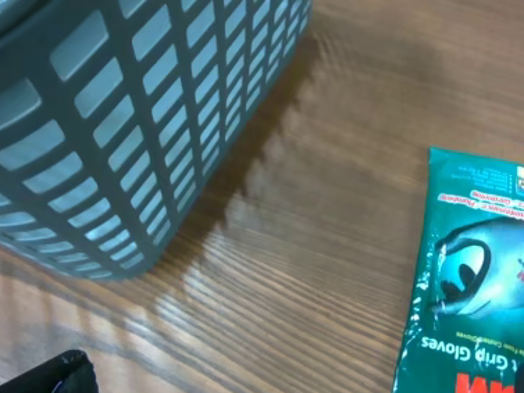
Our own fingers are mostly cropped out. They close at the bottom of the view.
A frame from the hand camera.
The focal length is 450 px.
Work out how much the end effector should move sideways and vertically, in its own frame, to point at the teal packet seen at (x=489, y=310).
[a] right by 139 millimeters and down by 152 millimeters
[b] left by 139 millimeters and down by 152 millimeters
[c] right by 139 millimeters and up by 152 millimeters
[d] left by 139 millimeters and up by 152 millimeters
a
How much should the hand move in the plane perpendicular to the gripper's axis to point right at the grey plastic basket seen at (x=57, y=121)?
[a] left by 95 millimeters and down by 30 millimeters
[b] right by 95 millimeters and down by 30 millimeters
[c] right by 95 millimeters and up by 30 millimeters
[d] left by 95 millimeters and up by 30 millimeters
d
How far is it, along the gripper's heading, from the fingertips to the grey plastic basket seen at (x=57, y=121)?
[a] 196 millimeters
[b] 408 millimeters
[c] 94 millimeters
c
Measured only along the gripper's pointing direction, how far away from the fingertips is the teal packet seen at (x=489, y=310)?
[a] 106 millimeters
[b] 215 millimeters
b
